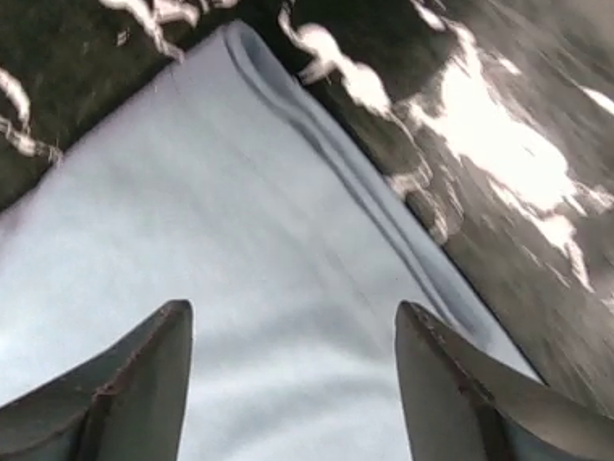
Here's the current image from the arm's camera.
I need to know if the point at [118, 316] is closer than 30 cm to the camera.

Yes

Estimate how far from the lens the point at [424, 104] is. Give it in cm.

16.5 cm

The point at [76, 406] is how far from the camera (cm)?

8.6 cm

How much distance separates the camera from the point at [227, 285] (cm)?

20.1 cm

